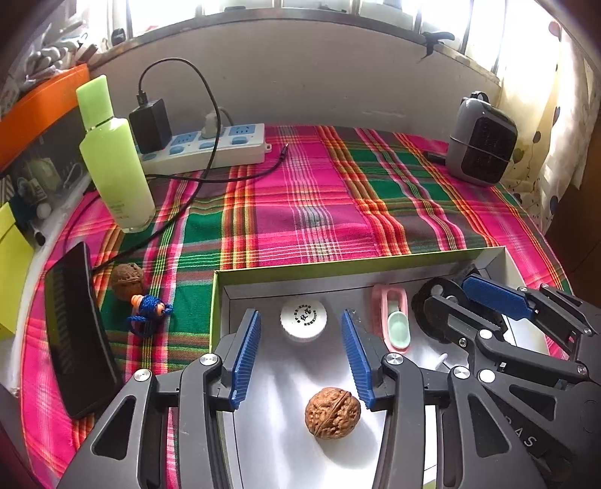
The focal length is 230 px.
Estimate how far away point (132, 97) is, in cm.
27.2
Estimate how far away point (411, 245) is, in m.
0.191
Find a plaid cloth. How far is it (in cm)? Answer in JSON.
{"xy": [349, 192], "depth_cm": 23.3}
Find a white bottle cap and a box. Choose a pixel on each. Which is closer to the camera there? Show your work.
White bottle cap: pixel (303, 316), depth: about 12.9 cm
Box: pixel (272, 450), depth: about 9.6 cm
Comparison: 9.6 < 12.9
Closer: box
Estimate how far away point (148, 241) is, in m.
0.182
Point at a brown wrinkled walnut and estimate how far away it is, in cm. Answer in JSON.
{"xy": [332, 411], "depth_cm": 9.3}
